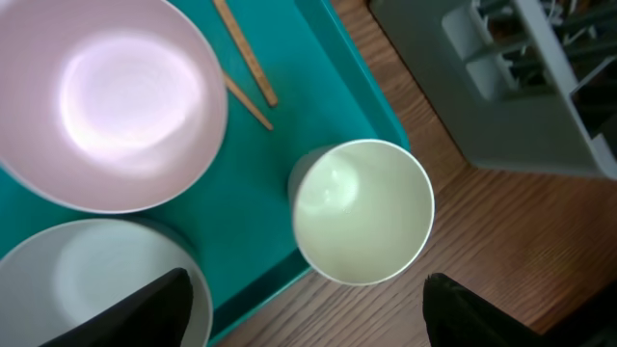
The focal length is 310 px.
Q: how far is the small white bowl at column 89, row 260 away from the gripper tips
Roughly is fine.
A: It measures 19 centimetres.
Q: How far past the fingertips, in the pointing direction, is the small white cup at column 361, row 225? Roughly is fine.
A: Close to 9 centimetres.
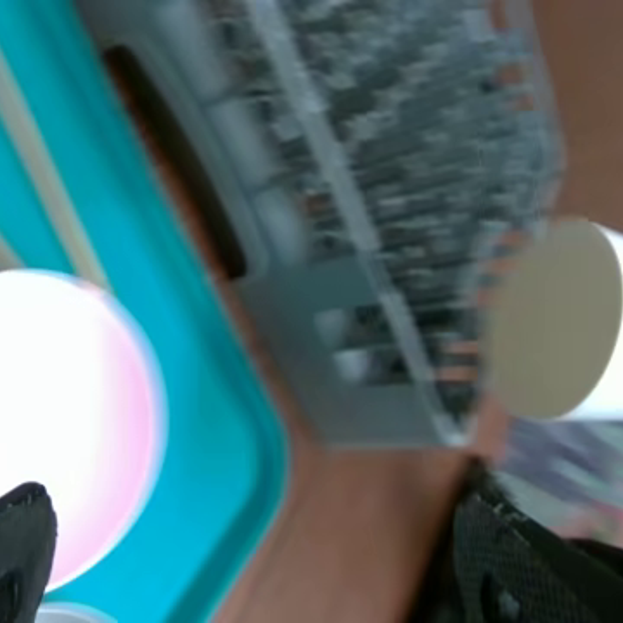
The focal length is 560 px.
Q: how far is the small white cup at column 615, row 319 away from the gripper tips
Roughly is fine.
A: It measures 14 centimetres.
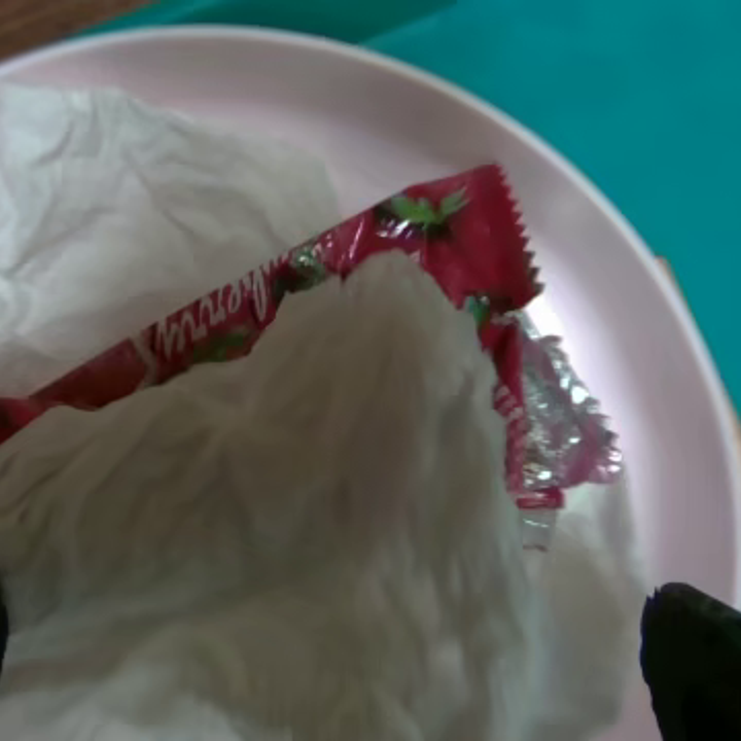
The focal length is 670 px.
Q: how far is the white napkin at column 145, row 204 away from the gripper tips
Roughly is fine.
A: It measures 7 centimetres.
